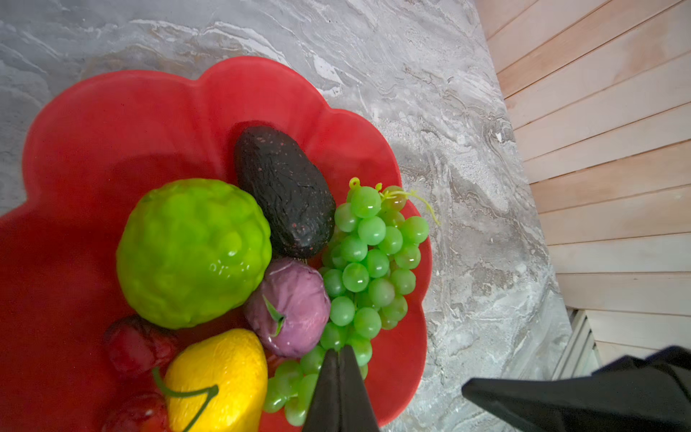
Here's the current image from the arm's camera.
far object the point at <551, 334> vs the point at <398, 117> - The point at <551, 334>
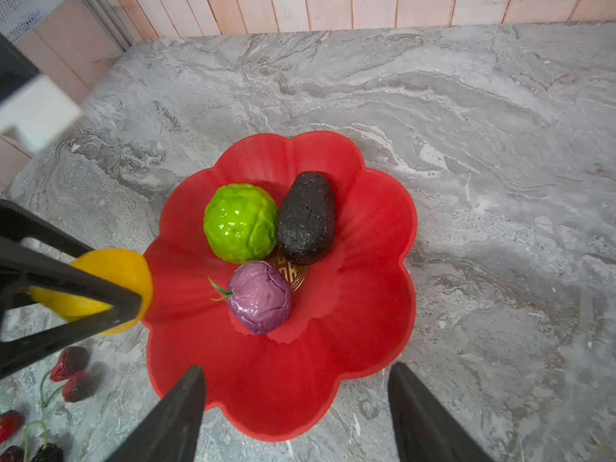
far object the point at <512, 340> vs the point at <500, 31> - The point at <500, 31>
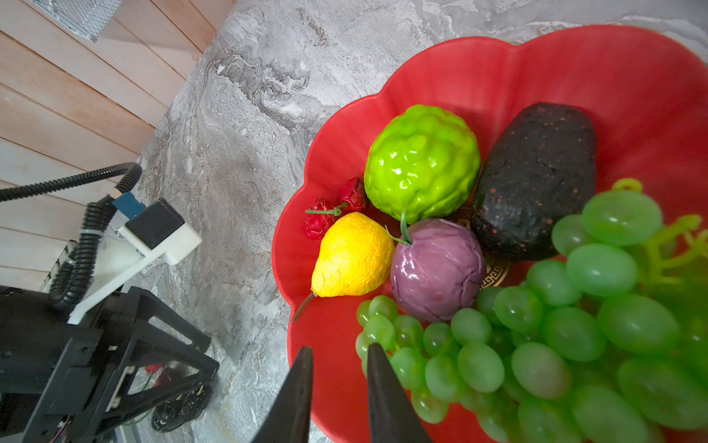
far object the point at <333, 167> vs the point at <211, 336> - The point at <211, 336>
